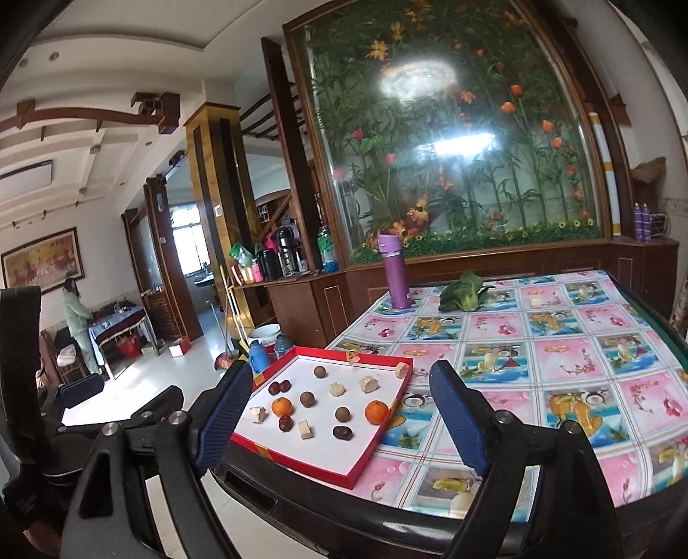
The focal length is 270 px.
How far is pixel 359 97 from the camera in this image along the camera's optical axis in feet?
4.631

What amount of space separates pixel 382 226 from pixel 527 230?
0.928 metres

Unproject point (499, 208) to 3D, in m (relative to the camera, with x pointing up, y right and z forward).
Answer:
(0.484, 0.928, 1.300)

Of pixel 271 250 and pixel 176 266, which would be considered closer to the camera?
pixel 271 250

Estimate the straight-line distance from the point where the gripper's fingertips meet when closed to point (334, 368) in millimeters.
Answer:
393

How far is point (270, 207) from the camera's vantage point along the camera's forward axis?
18.884 ft

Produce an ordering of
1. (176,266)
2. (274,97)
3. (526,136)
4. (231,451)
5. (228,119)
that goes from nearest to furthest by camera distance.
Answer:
(231,451) < (526,136) < (274,97) < (228,119) < (176,266)

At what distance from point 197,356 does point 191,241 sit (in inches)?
116.28

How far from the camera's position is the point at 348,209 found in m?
1.747

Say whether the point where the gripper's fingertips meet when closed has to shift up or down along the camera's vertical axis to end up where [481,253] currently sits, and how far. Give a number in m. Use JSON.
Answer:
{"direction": "up", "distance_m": 0.249}

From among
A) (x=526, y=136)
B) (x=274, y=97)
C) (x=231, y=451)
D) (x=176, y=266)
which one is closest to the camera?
(x=231, y=451)

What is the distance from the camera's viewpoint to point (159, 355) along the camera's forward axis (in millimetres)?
2967

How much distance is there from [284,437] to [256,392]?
14.5cm

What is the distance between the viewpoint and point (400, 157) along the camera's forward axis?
1.454m

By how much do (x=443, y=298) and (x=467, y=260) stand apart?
89.0cm

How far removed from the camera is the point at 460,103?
1.157 metres

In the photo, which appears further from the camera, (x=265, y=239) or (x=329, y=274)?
(x=265, y=239)

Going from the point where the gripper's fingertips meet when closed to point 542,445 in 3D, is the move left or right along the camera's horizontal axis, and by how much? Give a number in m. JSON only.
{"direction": "right", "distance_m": 0.060}

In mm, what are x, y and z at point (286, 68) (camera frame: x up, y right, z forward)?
(1980, -490, 1702)

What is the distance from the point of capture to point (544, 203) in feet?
3.785

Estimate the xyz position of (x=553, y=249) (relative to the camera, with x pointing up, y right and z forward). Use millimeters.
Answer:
(232, 1179, 1108)

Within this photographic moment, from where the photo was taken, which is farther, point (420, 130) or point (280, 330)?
point (280, 330)

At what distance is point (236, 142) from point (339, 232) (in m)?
1.512

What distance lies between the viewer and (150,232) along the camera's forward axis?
3.060 metres

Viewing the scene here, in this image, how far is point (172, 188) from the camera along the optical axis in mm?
4118

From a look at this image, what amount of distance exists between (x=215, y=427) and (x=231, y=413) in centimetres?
1.3

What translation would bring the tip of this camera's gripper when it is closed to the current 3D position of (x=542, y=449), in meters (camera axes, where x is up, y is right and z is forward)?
(-0.011, 0.059, -0.078)
